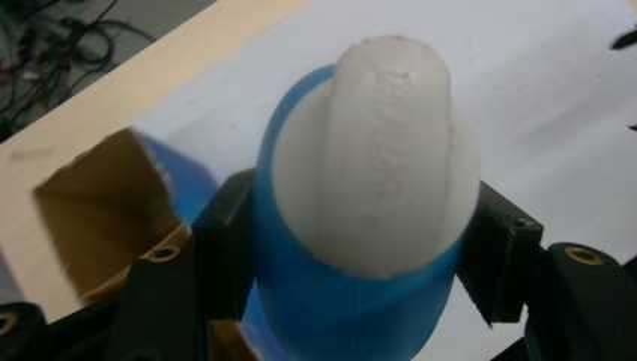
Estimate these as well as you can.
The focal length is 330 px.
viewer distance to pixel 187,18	119.6 cm
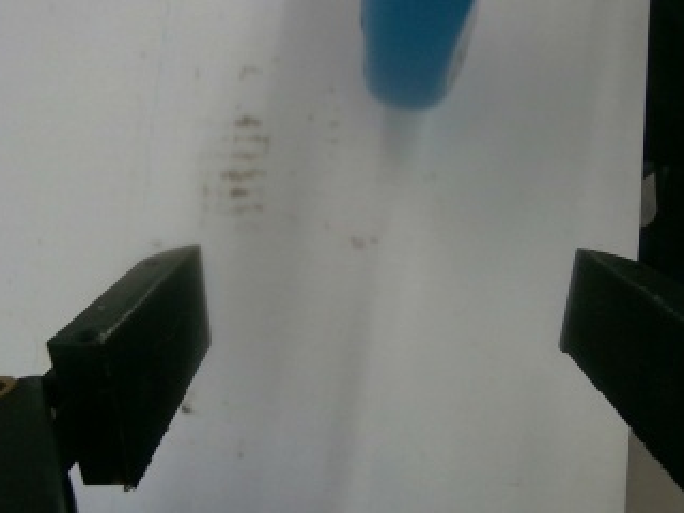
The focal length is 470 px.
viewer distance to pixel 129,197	29.4 cm
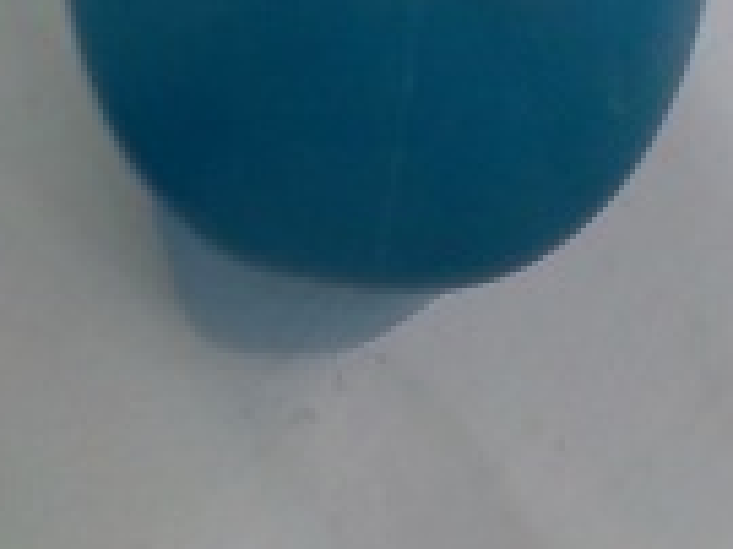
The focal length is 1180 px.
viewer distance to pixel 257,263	8.8 cm
